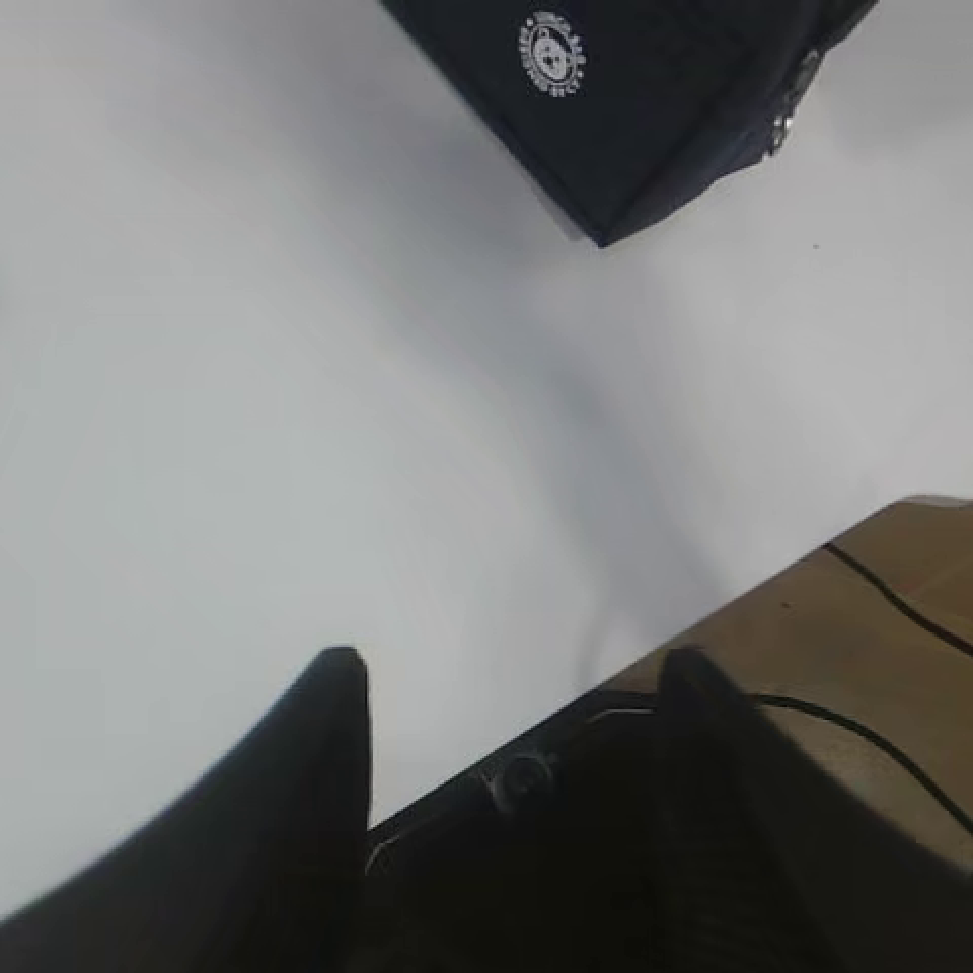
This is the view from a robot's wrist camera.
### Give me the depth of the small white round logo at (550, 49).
42.6 cm or so.

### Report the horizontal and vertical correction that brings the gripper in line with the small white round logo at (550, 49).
Move the gripper 2.0 cm right and 8.0 cm up.

